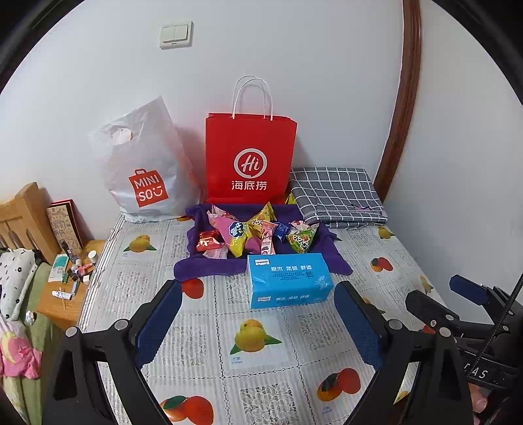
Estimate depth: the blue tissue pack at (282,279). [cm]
~34.0 centimeters
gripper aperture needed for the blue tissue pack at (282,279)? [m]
~0.099 meters
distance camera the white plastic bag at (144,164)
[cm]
~39.7 centimeters
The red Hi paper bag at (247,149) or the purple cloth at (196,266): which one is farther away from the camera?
the red Hi paper bag
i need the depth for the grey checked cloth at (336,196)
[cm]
~61.0 centimeters
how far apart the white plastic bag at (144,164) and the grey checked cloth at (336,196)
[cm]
~56.3 centimeters
